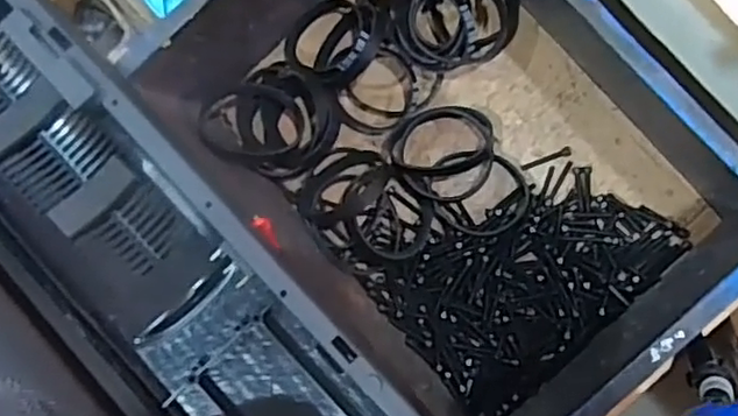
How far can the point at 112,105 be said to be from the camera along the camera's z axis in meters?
0.428

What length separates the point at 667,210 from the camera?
0.670 metres

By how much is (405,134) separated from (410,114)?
0.020 meters

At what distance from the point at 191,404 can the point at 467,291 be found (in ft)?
1.085

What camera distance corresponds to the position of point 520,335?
2.272 ft

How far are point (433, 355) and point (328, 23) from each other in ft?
1.156

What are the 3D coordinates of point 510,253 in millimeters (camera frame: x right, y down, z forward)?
(143, 45, 707)

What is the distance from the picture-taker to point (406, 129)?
707mm

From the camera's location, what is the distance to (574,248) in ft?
2.253

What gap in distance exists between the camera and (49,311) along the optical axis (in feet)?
1.515

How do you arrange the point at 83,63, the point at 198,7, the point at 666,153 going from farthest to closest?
1. the point at 666,153
2. the point at 198,7
3. the point at 83,63

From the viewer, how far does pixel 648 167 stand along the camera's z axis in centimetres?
67.8

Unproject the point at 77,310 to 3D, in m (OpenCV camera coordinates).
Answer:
(-0.170, 0.060, 0.461)

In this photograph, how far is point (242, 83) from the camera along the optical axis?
29.11 inches

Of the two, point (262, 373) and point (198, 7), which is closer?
point (262, 373)

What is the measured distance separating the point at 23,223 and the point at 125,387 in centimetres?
12.1

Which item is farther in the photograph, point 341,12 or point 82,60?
point 341,12

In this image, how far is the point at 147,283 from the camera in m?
0.467

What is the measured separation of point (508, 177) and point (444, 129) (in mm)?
82

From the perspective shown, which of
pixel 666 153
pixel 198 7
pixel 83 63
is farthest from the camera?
pixel 666 153

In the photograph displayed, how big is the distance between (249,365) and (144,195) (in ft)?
0.419

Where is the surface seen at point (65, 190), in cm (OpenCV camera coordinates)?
(-18.6, -1.2, 48.0)

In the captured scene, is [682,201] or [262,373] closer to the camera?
[262,373]
